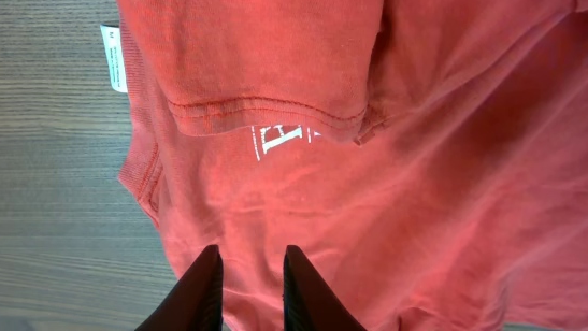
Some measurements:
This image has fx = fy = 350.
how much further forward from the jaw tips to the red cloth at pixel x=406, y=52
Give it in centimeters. 8.8 centimeters
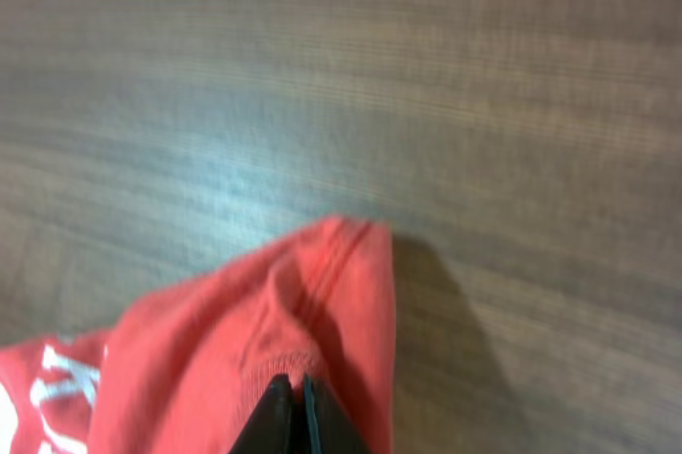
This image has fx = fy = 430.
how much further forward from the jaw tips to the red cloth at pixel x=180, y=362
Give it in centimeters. 5.7 centimeters
